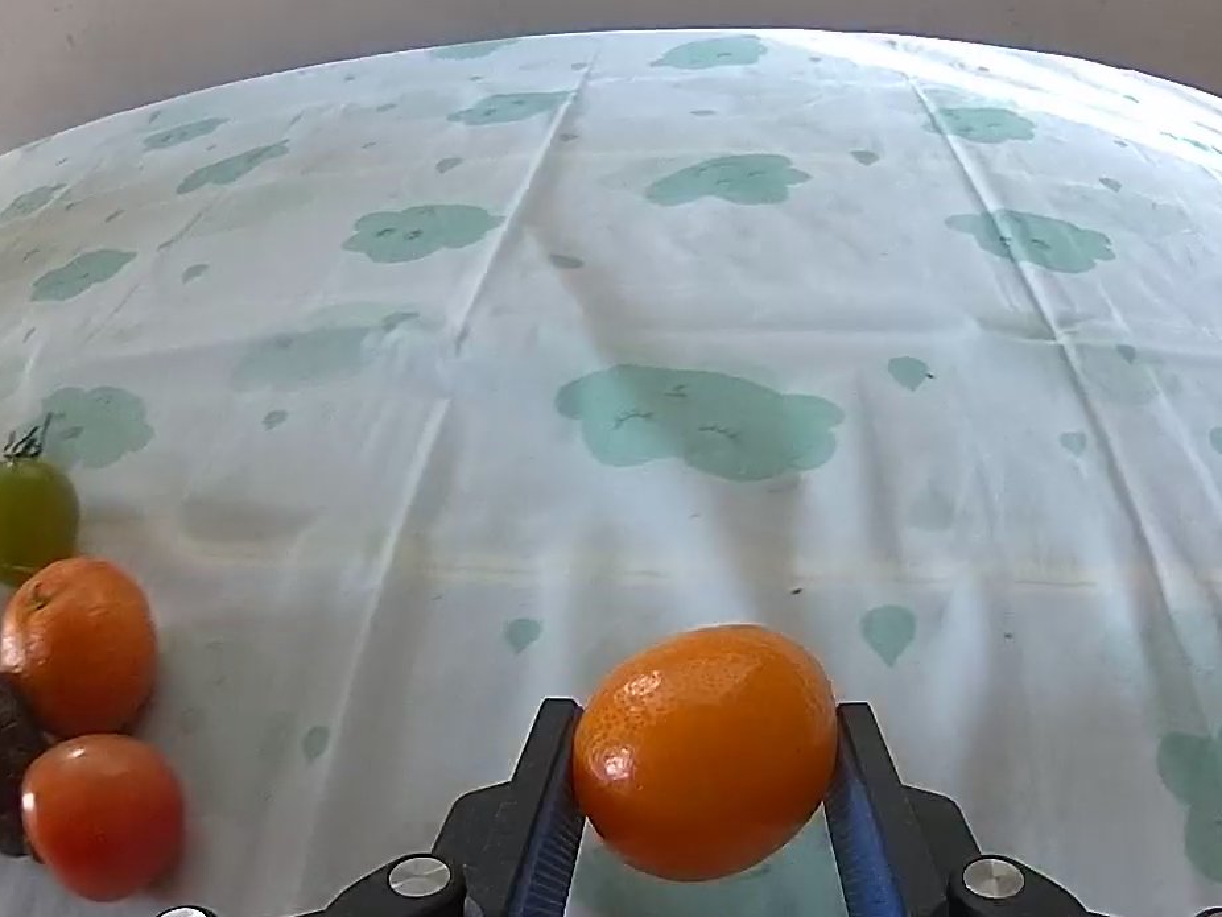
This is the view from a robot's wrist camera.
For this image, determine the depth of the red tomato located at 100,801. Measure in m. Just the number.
0.109
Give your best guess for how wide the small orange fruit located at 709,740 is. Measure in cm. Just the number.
3.5
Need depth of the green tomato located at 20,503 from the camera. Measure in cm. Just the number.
15.4
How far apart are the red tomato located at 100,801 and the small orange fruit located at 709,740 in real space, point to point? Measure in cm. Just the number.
11.1
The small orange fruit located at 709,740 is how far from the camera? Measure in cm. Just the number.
9.8
